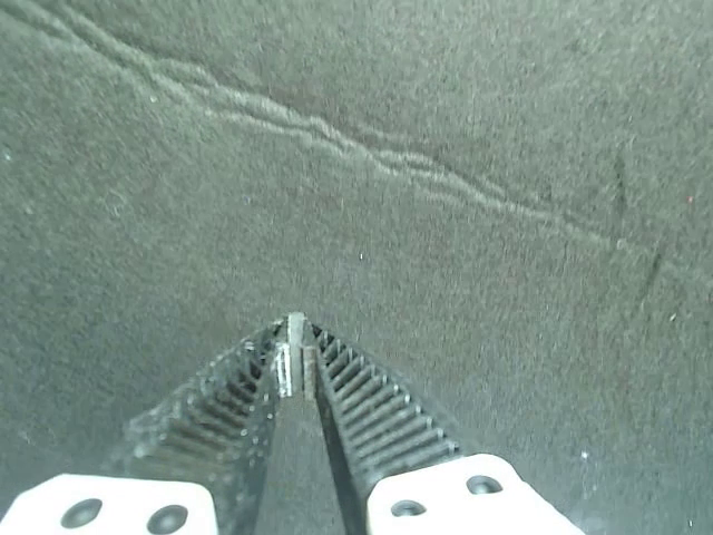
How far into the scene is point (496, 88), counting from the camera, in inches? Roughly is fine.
8
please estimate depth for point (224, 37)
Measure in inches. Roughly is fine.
7
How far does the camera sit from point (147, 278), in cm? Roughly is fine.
21
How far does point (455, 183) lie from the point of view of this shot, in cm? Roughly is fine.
21
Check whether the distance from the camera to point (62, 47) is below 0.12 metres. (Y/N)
N
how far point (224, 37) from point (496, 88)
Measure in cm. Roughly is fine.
10
